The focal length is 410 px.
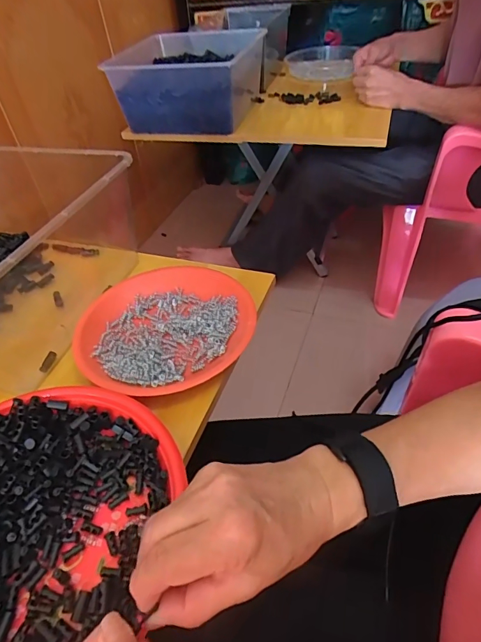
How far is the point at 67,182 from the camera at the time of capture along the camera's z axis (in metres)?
0.99

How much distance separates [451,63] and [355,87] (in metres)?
0.20

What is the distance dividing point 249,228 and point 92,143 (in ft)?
1.97

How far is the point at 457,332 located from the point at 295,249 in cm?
86.9

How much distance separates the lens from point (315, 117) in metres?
1.04

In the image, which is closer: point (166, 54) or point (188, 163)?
point (166, 54)

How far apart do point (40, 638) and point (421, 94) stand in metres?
1.02

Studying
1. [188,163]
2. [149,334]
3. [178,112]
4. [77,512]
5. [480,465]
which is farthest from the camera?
[188,163]

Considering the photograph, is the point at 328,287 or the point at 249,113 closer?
the point at 249,113

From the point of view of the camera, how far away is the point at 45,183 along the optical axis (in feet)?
3.23

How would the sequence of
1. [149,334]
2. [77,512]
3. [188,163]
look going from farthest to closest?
[188,163], [149,334], [77,512]

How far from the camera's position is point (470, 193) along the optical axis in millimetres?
939

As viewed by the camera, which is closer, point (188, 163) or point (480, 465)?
point (480, 465)

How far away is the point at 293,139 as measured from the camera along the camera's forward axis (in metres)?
0.86

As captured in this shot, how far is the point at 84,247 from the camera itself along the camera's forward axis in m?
0.61

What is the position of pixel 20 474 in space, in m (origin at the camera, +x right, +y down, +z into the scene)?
(-0.179, 0.125, 0.338)

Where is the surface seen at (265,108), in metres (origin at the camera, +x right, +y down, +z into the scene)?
(0.064, -0.538, 1.051)

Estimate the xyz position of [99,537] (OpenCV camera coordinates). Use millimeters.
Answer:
(-107, 164, 315)

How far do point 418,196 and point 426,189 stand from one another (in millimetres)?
26

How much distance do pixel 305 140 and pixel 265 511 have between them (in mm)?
799

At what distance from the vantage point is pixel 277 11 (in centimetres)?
117.8

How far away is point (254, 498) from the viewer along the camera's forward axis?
22.2 centimetres

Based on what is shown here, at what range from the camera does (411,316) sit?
1.13 metres
